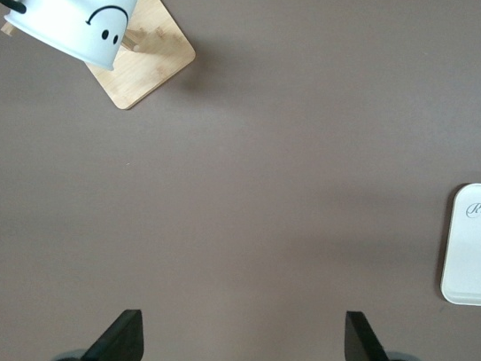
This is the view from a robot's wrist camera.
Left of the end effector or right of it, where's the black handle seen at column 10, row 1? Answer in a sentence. In this image, the black handle seen at column 10, row 1 sits on the gripper's left.
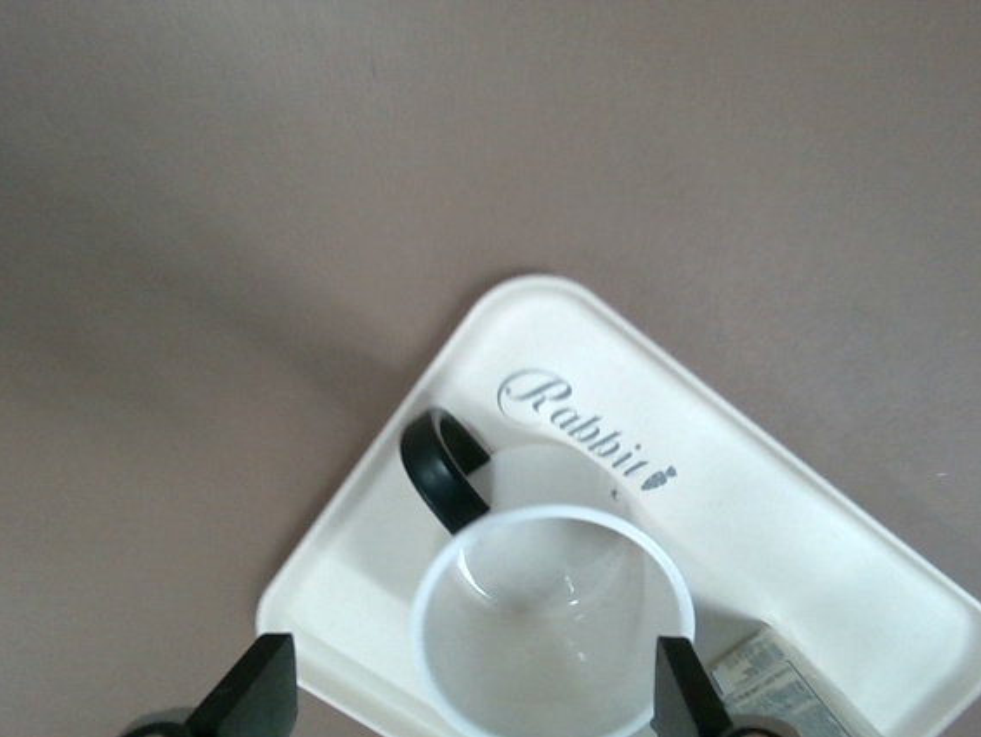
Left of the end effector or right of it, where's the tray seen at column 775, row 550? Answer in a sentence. In this image, the tray seen at column 775, row 550 sits on the gripper's right.
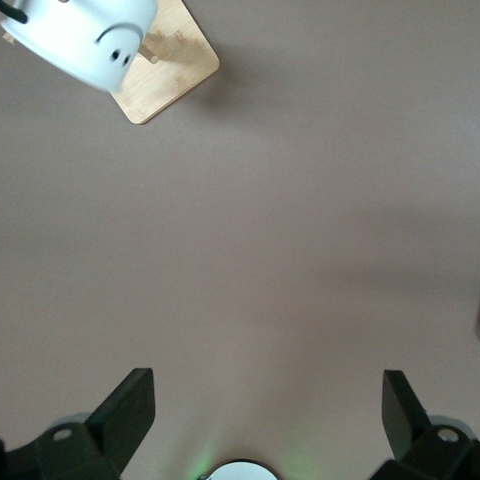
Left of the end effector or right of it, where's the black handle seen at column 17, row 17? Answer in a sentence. In this image, the black handle seen at column 17, row 17 sits on the gripper's left.
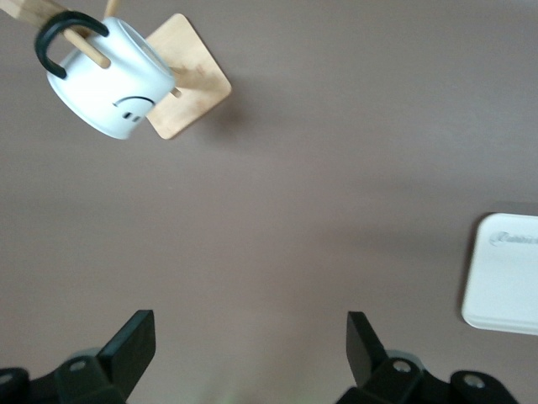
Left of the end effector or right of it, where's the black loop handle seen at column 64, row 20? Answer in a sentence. In this image, the black loop handle seen at column 64, row 20 sits on the gripper's left.
